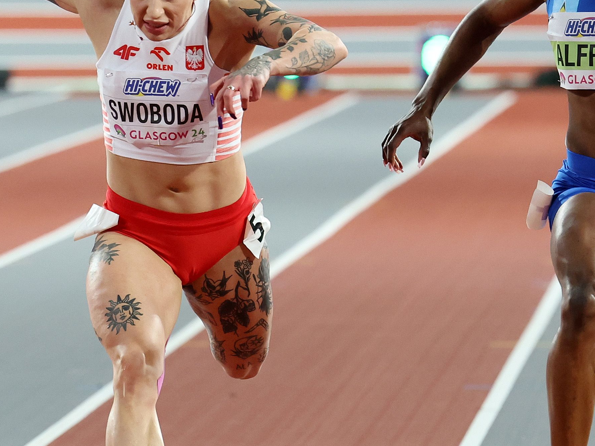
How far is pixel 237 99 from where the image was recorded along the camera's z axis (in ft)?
34.3

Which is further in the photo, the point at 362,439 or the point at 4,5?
the point at 4,5

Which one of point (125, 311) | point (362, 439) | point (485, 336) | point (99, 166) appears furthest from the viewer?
point (99, 166)

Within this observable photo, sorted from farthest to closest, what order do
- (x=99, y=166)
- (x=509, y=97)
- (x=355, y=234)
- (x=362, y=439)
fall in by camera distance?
(x=509, y=97), (x=99, y=166), (x=355, y=234), (x=362, y=439)

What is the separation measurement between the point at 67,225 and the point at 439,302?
721 cm

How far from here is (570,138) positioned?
39.3 ft

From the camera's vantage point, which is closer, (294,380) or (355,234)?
(294,380)

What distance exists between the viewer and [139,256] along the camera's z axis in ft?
38.1

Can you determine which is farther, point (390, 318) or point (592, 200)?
point (390, 318)

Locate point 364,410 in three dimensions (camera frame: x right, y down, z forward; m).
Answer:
(0.33, 0.93, 18.56)

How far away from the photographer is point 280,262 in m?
27.1

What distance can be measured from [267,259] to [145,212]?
75 cm

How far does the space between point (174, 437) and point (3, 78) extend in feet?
125

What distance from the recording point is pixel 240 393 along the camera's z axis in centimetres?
1945

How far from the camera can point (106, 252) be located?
38.3ft

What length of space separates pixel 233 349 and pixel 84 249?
53.9ft

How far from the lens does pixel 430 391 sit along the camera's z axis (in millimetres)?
19310

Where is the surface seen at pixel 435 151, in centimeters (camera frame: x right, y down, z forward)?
(149, -77, 4008)

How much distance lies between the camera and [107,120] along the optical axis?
11.9 meters

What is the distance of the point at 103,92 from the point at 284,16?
624 millimetres

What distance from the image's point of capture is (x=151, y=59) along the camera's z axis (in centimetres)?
1151

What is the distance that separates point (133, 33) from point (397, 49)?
152 ft

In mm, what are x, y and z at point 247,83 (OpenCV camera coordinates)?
(-139, -391, 10414)
